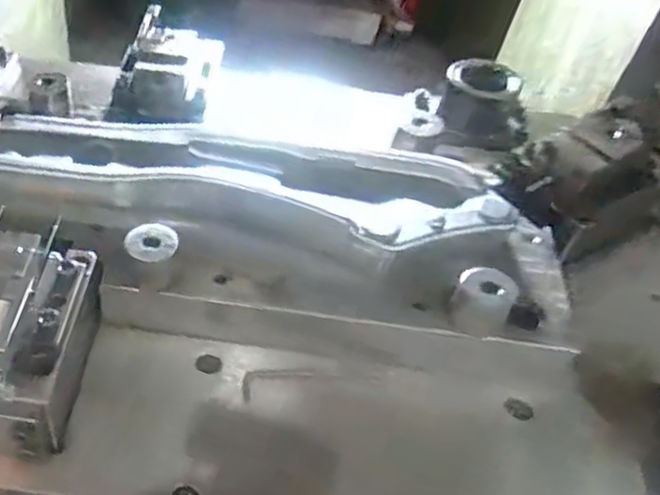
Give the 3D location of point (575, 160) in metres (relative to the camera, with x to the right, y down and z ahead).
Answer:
(0.197, -0.066, 0.655)

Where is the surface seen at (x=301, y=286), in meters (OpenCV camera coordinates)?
(-0.025, 0.032, 0.544)

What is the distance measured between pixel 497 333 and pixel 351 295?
109mm

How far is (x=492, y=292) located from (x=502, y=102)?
300mm

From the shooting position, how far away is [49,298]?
0.450m

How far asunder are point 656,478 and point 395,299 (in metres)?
0.226

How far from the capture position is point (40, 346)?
1.372ft

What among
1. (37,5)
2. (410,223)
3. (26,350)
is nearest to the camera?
(26,350)

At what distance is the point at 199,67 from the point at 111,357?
0.340 m

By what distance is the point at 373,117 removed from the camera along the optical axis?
848 millimetres

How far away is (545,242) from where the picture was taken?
621mm

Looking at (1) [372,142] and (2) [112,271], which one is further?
(1) [372,142]

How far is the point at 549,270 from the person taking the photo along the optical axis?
0.599 meters

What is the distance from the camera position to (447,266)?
0.569 metres

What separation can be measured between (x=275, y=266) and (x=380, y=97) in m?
0.382

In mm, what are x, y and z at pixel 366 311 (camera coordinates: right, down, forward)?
(25, 52, 545)

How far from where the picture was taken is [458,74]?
76.3 cm

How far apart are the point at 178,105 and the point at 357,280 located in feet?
0.862

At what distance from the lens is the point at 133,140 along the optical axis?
0.610 metres

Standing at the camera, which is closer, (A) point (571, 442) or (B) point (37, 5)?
(A) point (571, 442)

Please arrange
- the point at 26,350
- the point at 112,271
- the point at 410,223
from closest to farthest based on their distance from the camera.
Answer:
the point at 26,350
the point at 112,271
the point at 410,223

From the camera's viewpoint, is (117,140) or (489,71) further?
(489,71)

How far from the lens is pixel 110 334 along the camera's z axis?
1.656ft
